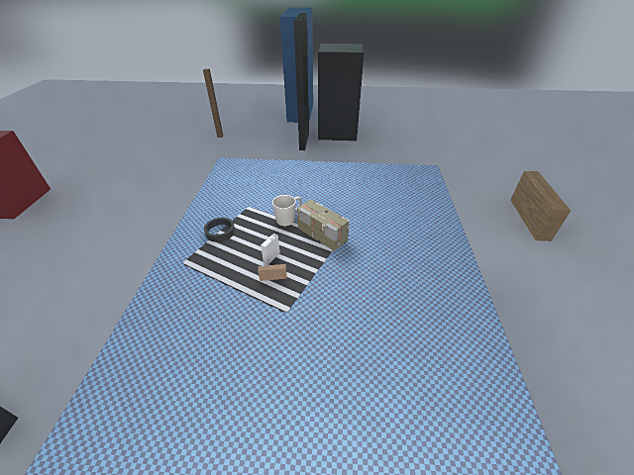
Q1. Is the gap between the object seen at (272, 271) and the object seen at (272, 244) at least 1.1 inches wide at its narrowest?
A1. yes

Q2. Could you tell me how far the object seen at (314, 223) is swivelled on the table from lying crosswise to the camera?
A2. 44°

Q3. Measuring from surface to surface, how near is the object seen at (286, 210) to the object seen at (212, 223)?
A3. 5.2 inches

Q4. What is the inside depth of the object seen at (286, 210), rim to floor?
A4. 2.8 inches

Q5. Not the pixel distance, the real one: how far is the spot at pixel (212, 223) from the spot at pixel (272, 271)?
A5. 12.3 inches

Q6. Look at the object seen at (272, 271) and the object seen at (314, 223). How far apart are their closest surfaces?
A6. 6.2 inches

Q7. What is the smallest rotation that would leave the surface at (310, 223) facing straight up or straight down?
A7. 89°

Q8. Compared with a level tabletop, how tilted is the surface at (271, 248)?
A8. 89°

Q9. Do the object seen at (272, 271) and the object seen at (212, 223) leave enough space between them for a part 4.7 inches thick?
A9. yes

